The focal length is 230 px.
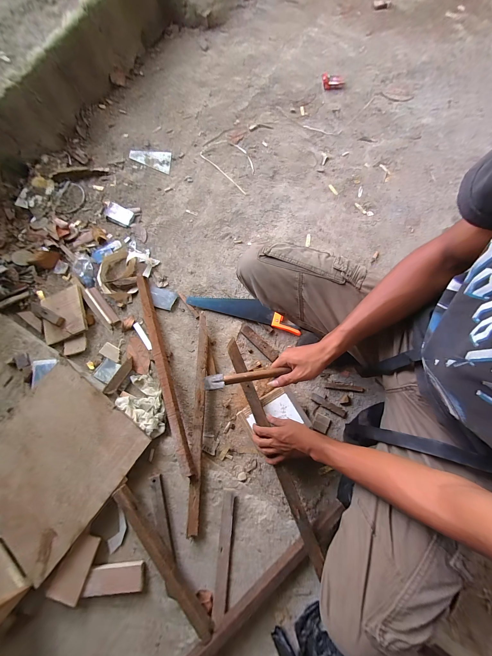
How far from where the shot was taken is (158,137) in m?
1.046

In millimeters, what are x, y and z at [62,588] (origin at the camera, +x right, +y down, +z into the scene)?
(-420, 597, 532)

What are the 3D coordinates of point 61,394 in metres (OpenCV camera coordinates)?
(-0.523, 0.188, 0.660)

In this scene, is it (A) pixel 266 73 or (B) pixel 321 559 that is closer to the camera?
(B) pixel 321 559

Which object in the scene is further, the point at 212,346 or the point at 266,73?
the point at 266,73

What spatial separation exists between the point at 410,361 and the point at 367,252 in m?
0.599

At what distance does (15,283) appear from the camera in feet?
2.666

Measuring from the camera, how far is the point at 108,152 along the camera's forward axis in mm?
1012

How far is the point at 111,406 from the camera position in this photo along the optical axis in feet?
2.125

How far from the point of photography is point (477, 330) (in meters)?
0.234

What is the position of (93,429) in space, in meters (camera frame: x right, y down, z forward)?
(-0.413, 0.275, 0.631)

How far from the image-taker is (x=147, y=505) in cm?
59.5

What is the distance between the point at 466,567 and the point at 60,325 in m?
1.079

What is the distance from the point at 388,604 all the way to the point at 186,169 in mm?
1344

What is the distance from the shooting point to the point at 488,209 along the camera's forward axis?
244mm

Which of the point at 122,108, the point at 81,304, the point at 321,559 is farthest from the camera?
the point at 122,108

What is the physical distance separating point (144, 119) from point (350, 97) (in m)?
0.972

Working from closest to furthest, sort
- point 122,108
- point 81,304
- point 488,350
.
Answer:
point 488,350
point 81,304
point 122,108

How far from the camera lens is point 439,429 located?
0.372 m

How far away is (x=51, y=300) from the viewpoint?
804 mm

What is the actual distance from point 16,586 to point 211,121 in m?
1.648

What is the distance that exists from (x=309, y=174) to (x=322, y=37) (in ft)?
2.967

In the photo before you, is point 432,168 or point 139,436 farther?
point 432,168
